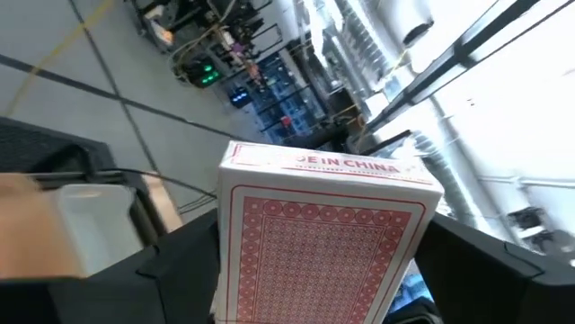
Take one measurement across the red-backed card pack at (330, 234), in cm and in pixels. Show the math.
Real span ~ 6.4 cm
Endpoints: (219, 232), (423, 236)
Span in pixels = sqrt((423 - 219)**2 + (236 - 232)**2) = 204 px
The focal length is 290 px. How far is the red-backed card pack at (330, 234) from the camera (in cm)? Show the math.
Distance = focal length * real span / span in pixels = 290 * 6.4 / 204 = 9.1 cm
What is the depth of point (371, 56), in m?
4.64
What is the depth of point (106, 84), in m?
2.41
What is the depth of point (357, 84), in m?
5.05
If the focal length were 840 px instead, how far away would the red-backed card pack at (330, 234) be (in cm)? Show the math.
Distance = focal length * real span / span in pixels = 840 * 6.4 / 204 = 26.4 cm
